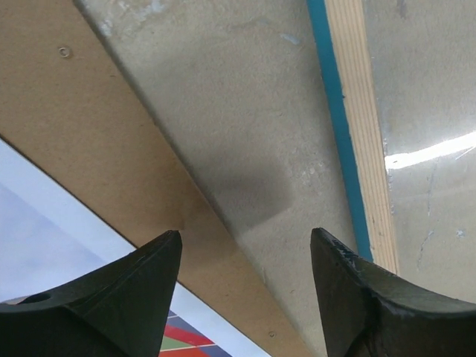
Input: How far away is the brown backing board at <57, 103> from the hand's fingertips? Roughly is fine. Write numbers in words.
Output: Four inches
